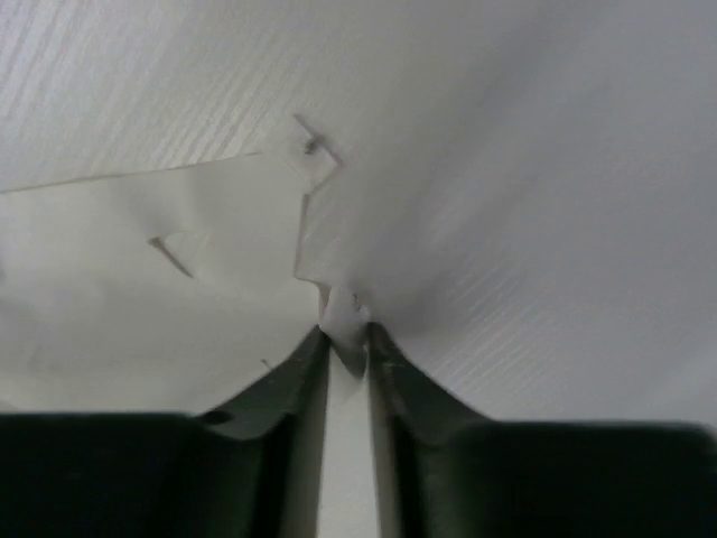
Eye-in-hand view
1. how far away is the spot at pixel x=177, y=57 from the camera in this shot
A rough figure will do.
11 centimeters.
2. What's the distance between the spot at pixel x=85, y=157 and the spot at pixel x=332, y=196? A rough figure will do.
7 centimeters.
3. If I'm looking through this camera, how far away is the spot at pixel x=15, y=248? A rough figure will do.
13 centimeters.
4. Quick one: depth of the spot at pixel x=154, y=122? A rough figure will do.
12 centimeters.
